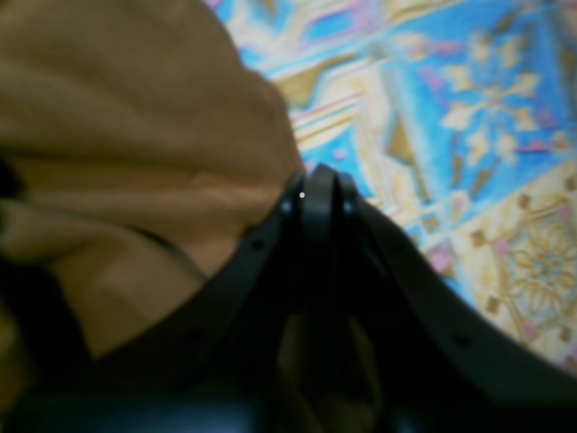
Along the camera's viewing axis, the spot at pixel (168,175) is 100 mm out.
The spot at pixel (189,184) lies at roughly 102 mm from the camera.
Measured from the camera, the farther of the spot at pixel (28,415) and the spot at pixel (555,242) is the spot at pixel (555,242).
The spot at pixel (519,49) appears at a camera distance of 145 mm.
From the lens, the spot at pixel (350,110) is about 125 mm away.
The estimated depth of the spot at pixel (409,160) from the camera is 131 mm.
